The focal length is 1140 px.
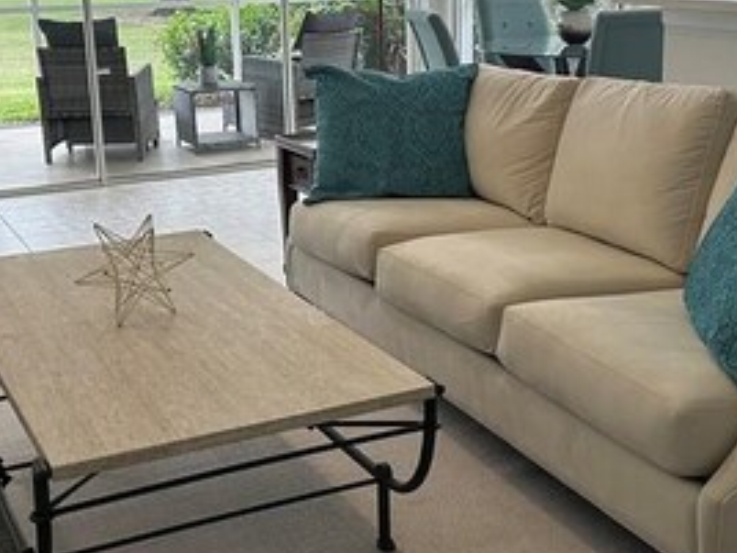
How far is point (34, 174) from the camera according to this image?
6487mm

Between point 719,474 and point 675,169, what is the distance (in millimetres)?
1082

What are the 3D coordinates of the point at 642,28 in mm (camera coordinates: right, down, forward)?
(1130, -1024, 4665)

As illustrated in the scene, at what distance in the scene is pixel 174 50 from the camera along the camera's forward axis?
265 inches

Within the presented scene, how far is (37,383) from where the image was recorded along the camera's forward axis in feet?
7.65

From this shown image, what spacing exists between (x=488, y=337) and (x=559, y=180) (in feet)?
2.68

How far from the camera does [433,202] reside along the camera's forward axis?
3.72 m

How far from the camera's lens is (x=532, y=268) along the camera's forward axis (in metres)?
2.94

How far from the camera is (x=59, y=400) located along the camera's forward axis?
88.5 inches

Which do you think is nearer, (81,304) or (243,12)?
(81,304)

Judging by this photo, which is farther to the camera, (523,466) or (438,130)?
(438,130)

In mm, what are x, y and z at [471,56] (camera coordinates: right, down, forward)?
(706, -1511, 7750)

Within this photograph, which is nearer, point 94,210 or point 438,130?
point 438,130

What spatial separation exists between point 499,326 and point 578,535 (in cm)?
51

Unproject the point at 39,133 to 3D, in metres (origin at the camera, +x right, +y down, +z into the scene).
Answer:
(-1.89, -0.83, 6.55)

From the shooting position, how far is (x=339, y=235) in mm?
3569

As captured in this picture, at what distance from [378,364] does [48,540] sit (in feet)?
2.38

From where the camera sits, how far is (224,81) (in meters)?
6.94

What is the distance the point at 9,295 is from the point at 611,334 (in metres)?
1.51

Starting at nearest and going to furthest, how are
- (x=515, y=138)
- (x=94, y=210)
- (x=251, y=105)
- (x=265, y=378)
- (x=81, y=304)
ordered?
(x=265, y=378), (x=81, y=304), (x=515, y=138), (x=94, y=210), (x=251, y=105)

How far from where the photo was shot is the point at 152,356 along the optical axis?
248 centimetres

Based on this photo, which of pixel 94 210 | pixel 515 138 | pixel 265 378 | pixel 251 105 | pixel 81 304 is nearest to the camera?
pixel 265 378

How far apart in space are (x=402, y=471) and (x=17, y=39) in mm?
4290
